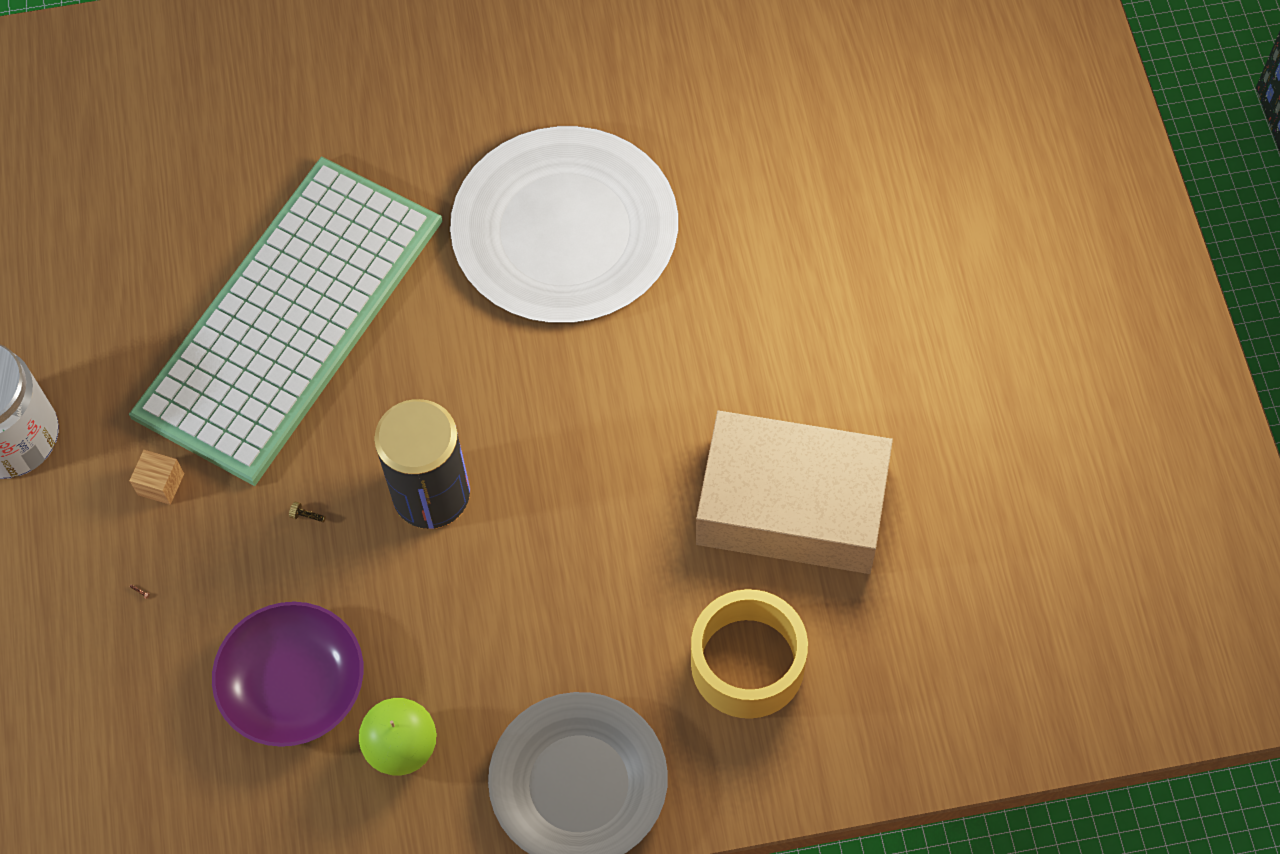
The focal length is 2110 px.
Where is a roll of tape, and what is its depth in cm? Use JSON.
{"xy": [759, 612], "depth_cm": 172.2}
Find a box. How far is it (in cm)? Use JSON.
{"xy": [793, 492], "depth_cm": 172.9}
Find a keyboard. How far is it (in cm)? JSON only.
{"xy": [286, 320], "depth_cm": 185.6}
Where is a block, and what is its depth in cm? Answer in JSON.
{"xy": [157, 477], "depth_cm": 177.5}
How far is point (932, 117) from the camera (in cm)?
195.1
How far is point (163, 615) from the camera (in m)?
1.754
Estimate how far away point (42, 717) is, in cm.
171.8
